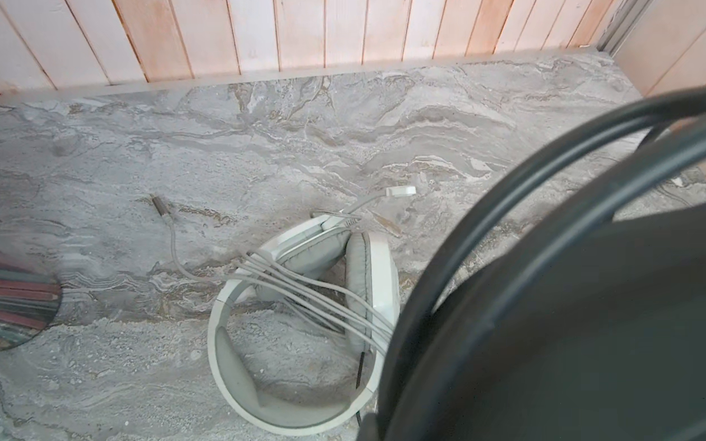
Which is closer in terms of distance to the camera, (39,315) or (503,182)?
(503,182)

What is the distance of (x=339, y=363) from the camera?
42.1 centimetres

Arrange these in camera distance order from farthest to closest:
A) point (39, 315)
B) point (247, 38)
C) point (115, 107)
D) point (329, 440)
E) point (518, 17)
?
point (518, 17)
point (247, 38)
point (115, 107)
point (39, 315)
point (329, 440)

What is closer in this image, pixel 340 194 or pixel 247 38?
pixel 340 194

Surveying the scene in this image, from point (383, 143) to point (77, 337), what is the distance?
0.43m

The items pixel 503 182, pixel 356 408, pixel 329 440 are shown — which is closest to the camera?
pixel 503 182

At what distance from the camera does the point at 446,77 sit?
2.175ft

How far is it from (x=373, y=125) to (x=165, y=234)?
319mm

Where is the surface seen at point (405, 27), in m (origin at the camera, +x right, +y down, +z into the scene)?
(0.094, -0.317, 0.652)

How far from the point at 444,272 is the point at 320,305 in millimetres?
324

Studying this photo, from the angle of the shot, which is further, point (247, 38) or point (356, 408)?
point (247, 38)

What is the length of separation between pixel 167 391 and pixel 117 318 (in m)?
0.10

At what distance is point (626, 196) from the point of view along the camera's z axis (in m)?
0.05

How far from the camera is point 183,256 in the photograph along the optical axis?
18.47 inches

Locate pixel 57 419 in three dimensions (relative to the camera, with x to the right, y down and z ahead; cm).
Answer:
(-27.3, 17.4, 38.5)

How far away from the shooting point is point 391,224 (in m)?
0.51

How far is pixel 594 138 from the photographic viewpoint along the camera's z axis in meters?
0.07

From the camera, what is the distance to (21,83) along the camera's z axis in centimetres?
57.9

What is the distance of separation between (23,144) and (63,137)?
1.67 inches

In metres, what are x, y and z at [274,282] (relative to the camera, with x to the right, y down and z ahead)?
(-0.074, 0.056, 0.374)

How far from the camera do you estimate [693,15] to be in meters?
0.62

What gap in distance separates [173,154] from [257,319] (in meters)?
0.25

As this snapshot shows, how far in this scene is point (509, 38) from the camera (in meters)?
0.73
